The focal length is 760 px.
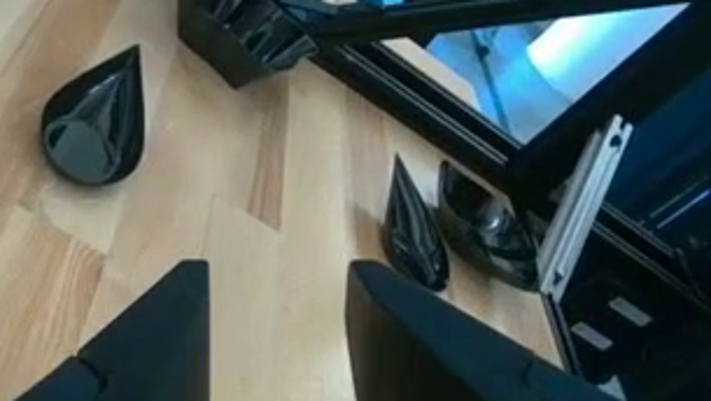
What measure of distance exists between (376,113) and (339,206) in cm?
15.7

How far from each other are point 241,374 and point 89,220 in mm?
93

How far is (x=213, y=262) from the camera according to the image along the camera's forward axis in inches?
13.98

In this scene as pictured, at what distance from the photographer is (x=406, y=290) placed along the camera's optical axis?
97 millimetres

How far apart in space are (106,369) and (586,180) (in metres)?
0.588

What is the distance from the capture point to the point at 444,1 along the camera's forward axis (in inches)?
22.77

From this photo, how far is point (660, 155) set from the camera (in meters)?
2.938

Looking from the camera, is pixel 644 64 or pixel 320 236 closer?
pixel 320 236

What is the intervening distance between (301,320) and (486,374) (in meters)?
0.304

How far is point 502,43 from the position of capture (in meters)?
3.878

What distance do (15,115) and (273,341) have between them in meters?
0.158

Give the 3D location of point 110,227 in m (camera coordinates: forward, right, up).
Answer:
(0.321, -0.108, -0.012)

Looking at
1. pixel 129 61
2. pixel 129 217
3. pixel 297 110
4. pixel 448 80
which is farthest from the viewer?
pixel 448 80

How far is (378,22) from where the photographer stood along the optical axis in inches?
22.73

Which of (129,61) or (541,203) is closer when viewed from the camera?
(129,61)

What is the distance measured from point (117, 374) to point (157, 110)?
1.154 ft

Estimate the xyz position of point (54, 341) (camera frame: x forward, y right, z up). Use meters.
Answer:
(0.264, -0.110, -0.052)

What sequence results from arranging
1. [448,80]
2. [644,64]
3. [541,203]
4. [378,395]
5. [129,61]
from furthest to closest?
[448,80] → [541,203] → [644,64] → [129,61] → [378,395]

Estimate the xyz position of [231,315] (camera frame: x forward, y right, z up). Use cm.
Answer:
(34.1, -5.7, -5.2)

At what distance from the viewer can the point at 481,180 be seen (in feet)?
2.160

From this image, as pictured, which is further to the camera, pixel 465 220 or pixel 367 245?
pixel 465 220

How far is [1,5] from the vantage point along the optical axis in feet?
1.199

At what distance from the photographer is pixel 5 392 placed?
9.36 inches
